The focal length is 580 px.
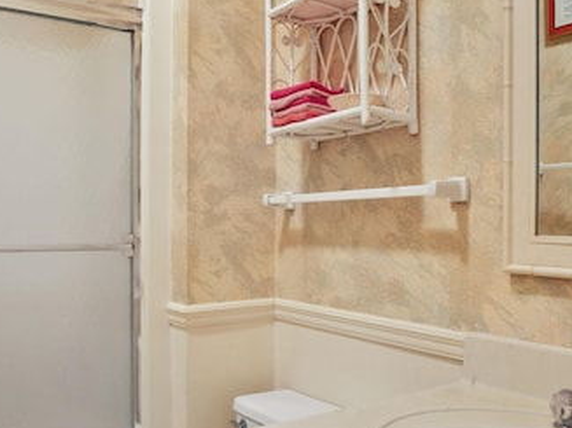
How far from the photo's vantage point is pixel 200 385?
1598 millimetres

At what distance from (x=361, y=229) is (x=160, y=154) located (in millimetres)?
610

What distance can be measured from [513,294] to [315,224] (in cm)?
60

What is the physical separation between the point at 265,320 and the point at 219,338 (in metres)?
0.16

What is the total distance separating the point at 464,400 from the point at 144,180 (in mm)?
1026

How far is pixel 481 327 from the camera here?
3.90 ft

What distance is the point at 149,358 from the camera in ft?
5.30

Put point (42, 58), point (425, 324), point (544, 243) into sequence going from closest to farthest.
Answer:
point (544, 243), point (425, 324), point (42, 58)

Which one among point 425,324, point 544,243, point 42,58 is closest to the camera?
point 544,243

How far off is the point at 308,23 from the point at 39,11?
0.73 m

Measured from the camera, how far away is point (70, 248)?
1.61 meters

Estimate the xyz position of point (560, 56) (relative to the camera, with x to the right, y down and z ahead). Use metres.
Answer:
(0.50, -0.29, 1.09)

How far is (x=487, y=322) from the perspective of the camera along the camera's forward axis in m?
1.18

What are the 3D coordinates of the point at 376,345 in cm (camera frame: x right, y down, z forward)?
(22, 32, 140)

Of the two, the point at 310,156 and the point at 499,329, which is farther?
the point at 310,156

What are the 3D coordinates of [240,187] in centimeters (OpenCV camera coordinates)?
(-14, -8, 168)

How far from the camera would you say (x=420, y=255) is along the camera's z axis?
1.31 m

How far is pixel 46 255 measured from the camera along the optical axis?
1.57 m

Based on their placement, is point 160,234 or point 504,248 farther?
point 160,234

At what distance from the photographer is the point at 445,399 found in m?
1.08

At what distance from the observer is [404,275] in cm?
135

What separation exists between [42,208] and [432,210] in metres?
1.04
